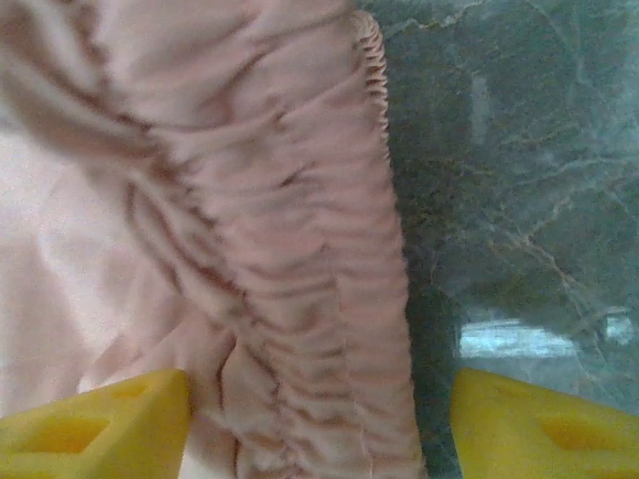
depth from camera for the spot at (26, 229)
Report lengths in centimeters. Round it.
Its depth is about 14 cm.
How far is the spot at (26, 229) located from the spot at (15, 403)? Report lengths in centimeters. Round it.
They're about 5 cm apart.
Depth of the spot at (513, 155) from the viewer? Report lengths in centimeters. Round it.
Depth: 9 cm.
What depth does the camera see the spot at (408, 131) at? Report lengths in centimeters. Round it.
Maybe 10 cm.
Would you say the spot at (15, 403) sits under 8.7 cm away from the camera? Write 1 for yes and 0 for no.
0
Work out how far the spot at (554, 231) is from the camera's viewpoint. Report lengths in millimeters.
Roughly 95 mm from the viewpoint.
